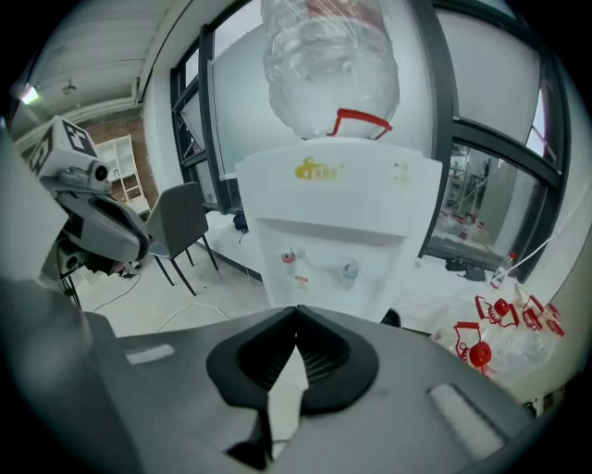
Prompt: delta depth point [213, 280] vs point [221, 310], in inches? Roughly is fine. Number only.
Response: 10

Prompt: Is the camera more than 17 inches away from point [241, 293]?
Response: Yep.

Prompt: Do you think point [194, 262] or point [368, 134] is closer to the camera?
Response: point [368, 134]

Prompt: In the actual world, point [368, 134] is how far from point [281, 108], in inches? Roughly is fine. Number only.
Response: 6

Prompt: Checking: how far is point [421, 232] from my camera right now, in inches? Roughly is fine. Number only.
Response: 6

